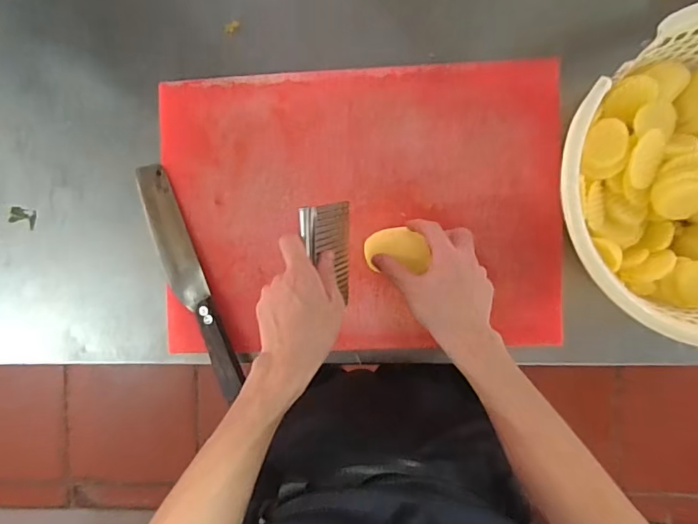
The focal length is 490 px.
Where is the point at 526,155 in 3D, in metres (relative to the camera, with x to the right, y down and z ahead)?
(0.211, -0.128, 0.614)

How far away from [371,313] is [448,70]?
0.32 m

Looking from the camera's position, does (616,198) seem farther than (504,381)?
Yes

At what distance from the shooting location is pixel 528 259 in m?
0.62

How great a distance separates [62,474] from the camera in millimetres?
1467

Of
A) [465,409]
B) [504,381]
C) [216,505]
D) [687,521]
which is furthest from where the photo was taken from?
[687,521]

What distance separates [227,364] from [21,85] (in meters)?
0.46

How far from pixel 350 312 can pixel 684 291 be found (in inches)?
14.85

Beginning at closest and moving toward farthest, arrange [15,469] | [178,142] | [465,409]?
[465,409], [178,142], [15,469]

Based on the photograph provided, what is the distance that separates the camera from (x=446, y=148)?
2.047 ft

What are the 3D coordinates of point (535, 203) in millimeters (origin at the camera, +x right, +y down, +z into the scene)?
(222, -70, 613)

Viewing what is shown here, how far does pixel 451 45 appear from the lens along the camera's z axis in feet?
2.13

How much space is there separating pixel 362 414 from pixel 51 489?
4.831 feet

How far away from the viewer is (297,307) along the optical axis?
1.489 ft

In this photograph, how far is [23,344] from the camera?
64.3 centimetres

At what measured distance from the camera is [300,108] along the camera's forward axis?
24.27 inches

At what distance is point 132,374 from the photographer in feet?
4.97

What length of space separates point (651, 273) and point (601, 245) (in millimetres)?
85

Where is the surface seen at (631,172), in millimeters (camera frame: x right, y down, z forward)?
(303, -97, 562)

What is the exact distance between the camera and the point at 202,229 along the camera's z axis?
24.31 inches

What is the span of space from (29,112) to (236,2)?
1.027 feet

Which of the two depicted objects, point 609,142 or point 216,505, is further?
point 609,142

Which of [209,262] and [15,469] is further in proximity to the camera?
[15,469]
